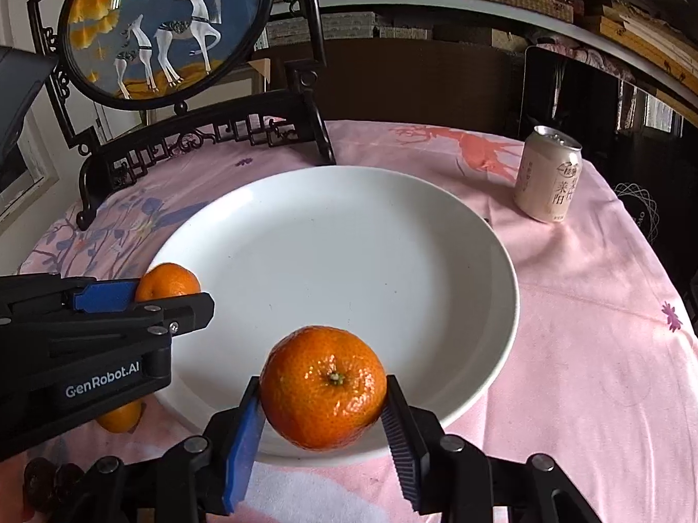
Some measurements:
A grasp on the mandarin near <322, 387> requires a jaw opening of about 4.1 centimetres.
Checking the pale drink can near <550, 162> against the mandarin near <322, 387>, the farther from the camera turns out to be the pale drink can.
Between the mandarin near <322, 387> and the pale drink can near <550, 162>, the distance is 28.4 centimetres.
